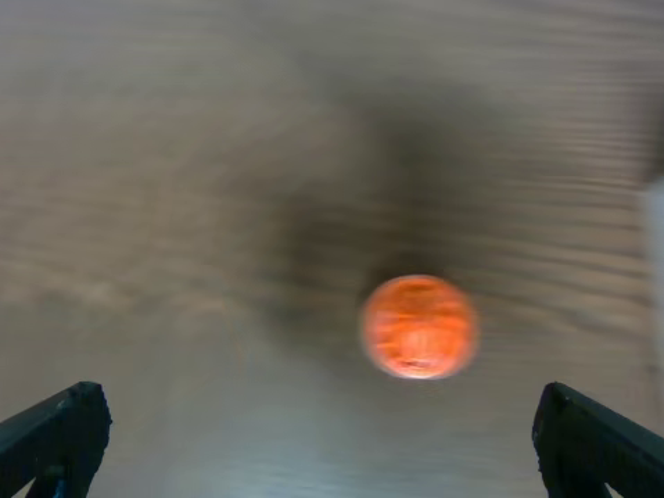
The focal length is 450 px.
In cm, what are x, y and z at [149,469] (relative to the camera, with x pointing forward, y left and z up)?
(23.3, 9.7, -11.7)

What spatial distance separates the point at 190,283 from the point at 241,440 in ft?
0.302

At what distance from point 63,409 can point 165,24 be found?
31.5 centimetres

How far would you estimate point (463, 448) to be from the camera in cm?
23.2

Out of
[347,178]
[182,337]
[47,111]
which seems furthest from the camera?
[47,111]

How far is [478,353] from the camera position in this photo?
0.245m

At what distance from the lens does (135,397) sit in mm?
244

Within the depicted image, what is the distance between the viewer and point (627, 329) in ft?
0.808

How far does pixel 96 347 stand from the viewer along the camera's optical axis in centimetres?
25.3

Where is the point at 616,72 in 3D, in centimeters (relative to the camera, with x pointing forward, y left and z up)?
(29.3, -18.2, 11.3)

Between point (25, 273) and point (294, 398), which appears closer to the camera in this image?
point (294, 398)

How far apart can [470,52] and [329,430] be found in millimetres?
253

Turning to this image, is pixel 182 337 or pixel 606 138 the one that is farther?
pixel 606 138

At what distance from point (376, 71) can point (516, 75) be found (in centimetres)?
9.0

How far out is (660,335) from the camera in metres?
0.244

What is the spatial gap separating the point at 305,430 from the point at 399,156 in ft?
0.556

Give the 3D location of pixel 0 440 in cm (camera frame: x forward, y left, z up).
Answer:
(6.6, 5.1, -2.9)

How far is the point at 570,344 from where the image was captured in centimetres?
24.5

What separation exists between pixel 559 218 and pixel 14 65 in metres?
0.383

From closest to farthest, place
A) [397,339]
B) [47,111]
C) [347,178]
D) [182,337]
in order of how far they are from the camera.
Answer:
[397,339] → [182,337] → [347,178] → [47,111]

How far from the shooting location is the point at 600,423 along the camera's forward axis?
3.13 inches

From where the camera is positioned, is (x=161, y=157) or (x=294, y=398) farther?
(x=161, y=157)

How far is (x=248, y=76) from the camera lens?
0.303 meters
